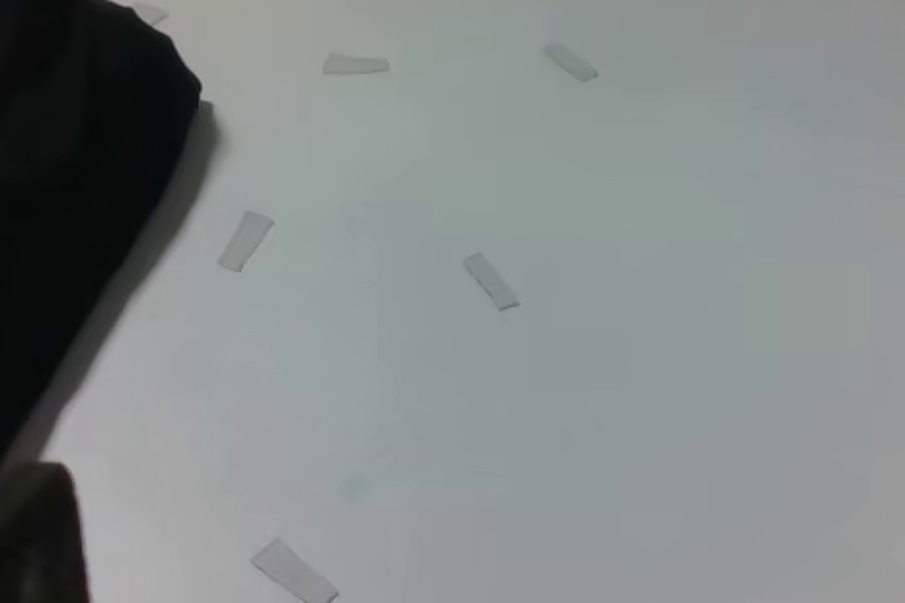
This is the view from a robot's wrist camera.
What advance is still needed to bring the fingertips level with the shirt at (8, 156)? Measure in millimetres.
294 mm
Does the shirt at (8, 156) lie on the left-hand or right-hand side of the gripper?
left
